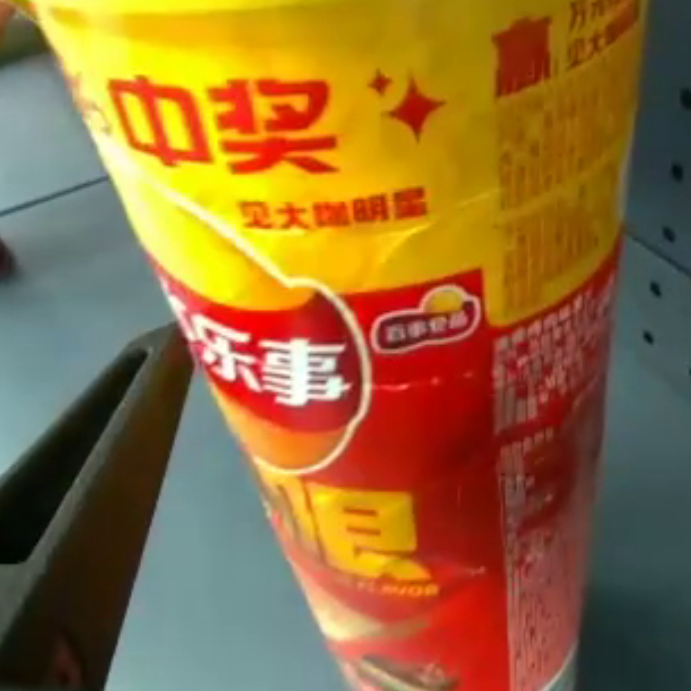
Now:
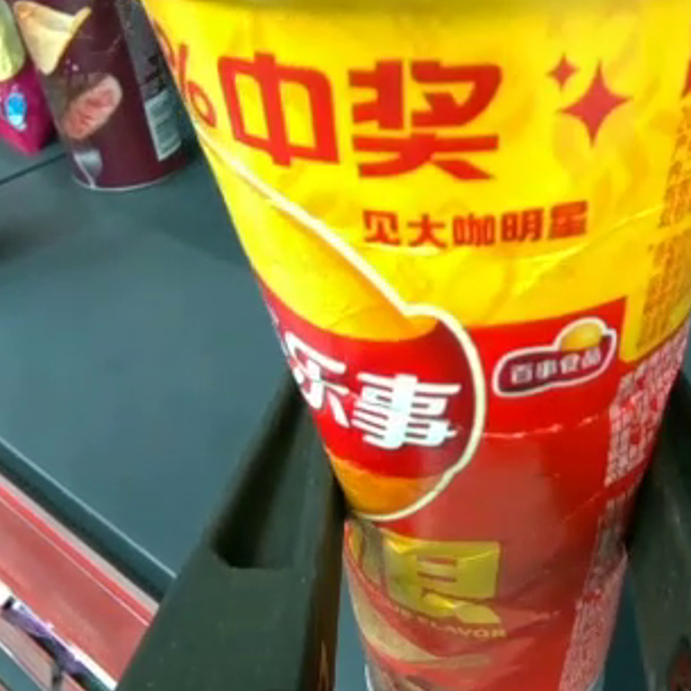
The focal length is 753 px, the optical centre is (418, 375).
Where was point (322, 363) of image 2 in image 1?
on the gripper
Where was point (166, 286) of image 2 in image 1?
[106, 354]
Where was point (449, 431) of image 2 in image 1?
moved
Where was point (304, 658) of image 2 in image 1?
on the gripper
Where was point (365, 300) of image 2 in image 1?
moved
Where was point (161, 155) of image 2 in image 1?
hidden
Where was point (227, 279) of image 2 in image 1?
hidden
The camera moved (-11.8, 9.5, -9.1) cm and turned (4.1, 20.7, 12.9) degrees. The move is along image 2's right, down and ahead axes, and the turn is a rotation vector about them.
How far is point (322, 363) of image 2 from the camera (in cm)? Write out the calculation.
Match in image 1: it moves with the camera, so can't triangulate
Depth by eye ≈ 7.5 cm
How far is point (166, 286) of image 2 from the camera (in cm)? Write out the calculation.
Match in image 1: (106, 354)
Lens distortion: small
Corrected for the turn = (106, 354) rotated by (-4.1, -20.7, -12.9) degrees = (-278, 535)
Disparity in x = -278 − 166 = -444 px
Pixels from centre = -278 − 418 = -696 px
Depth = (focal length × move right − pixels from centre × move ahead) ÷ disparity = (753 × (-11.8) − (-696) × (-9.1)) ÷ (-444) = (-8885.4 − 6333.6) ÷ (-444) = -15219 ÷ (-444) = 34.3 cm
